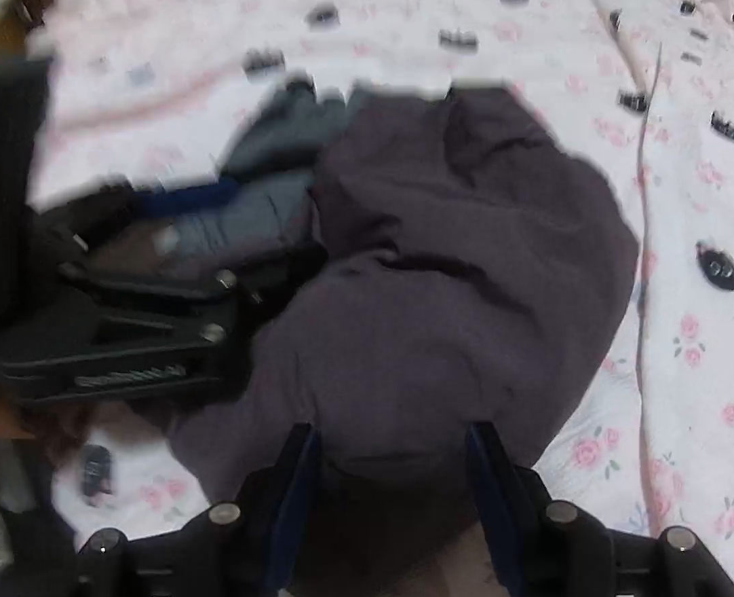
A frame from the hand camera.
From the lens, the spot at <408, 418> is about 11.1 cm away.
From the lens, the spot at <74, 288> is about 11.5 cm away.
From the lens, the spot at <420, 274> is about 12.4 cm away.
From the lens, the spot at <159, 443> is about 14.2 cm away.
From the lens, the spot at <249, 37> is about 31.9 cm away.
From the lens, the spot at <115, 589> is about 5.0 cm away.
